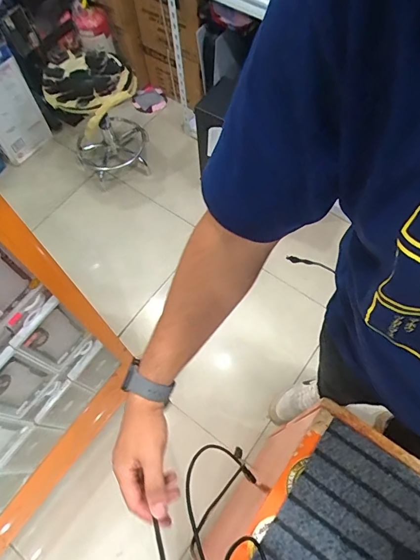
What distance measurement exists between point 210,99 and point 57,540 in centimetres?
157.2

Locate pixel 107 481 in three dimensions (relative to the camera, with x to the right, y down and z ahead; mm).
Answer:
(-333, 655, 1277)

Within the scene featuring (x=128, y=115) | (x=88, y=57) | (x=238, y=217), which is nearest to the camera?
(x=238, y=217)

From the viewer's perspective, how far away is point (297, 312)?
1407mm

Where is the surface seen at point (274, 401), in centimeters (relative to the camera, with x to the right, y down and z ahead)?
(22.4, 41.9, 135.8)

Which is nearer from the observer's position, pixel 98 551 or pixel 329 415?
pixel 329 415

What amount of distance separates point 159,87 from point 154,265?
39.00 inches

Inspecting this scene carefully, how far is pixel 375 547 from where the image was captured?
51.6 centimetres

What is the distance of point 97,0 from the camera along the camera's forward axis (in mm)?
1567

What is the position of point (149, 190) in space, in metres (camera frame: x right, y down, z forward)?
(-0.274, -0.408, 1.799)

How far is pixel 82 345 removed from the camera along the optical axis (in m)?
0.849

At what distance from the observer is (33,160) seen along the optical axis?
1.944 m

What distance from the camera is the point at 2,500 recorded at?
91.0cm

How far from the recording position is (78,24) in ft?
5.192

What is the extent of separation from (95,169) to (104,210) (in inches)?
8.42

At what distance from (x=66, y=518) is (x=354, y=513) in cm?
106.7

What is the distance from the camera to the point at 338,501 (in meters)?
0.540

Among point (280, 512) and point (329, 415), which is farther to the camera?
point (329, 415)

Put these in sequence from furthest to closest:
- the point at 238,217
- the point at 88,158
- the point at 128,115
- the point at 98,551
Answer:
1. the point at 128,115
2. the point at 88,158
3. the point at 98,551
4. the point at 238,217

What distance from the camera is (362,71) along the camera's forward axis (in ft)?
0.671

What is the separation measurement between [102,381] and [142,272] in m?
0.680

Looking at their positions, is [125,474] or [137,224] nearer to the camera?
[125,474]

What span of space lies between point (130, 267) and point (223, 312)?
122.9cm
